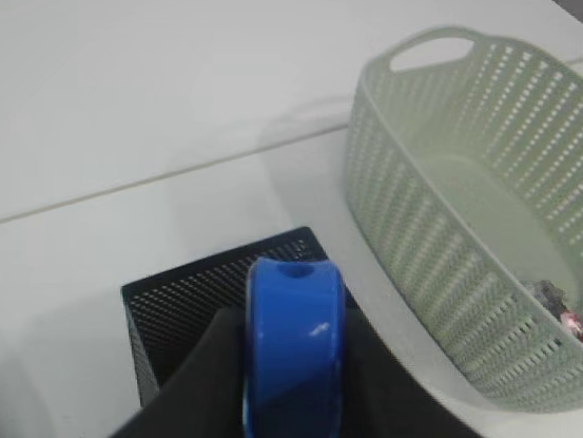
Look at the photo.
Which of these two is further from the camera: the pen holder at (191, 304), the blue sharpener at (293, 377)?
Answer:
the pen holder
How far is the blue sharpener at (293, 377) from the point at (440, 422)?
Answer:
30 mm
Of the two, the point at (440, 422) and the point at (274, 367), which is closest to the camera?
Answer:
the point at (440, 422)
